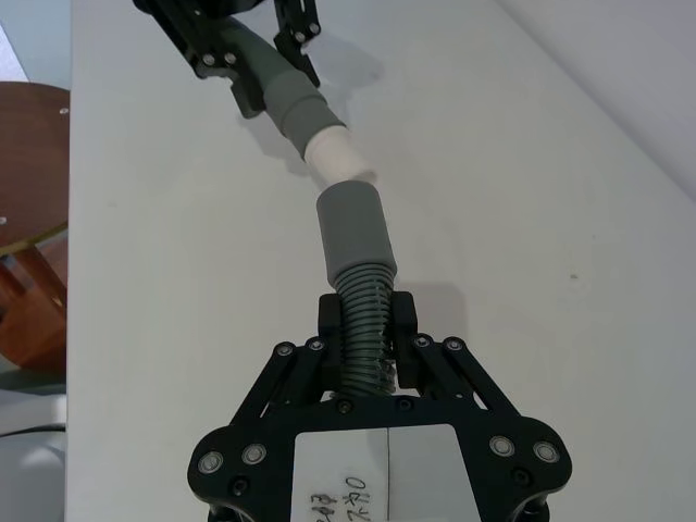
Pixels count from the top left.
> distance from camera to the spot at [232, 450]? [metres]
0.109 m
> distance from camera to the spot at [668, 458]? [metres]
0.278 m
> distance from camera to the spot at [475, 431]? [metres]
0.114 m
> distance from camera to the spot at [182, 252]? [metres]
0.345 m
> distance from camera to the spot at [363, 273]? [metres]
0.174 m
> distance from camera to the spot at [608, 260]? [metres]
0.366 m
